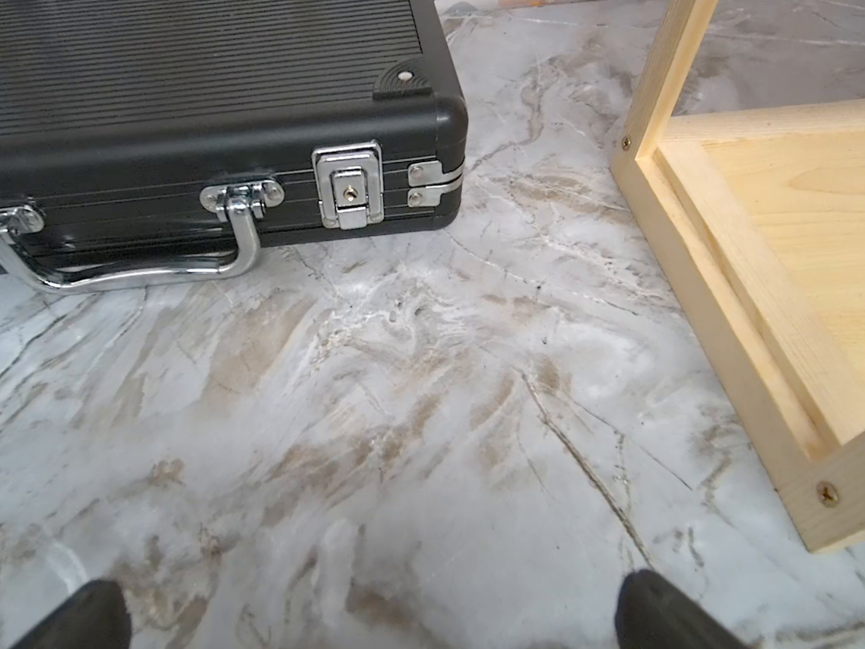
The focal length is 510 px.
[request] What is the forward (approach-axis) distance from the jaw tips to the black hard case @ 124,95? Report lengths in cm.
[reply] 17.8 cm in the pointing direction.
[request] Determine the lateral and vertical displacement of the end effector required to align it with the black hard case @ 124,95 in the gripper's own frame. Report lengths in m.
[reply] Go 0.108 m to the left and 0.065 m up.
